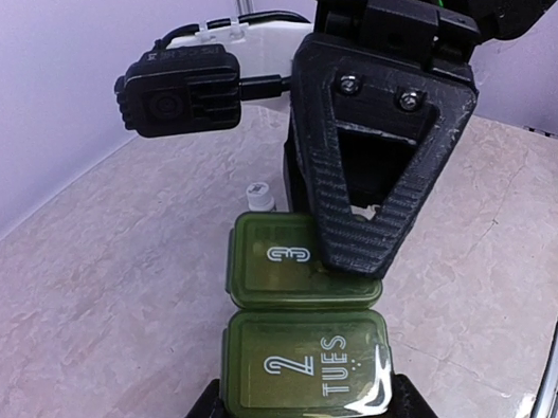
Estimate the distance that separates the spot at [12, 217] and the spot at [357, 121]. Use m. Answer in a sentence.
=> They're about 0.651 m apart.
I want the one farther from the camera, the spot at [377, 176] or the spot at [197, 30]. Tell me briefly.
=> Probably the spot at [197, 30].
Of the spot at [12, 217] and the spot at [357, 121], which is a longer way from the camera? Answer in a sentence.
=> The more distant is the spot at [12, 217].
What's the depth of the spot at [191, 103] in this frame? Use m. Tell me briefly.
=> 0.154 m.
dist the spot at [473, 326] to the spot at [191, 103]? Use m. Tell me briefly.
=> Estimated: 0.288 m.
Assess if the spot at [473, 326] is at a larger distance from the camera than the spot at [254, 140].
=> no
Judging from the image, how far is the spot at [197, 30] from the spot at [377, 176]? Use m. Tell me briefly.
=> About 0.105 m, straight-line.
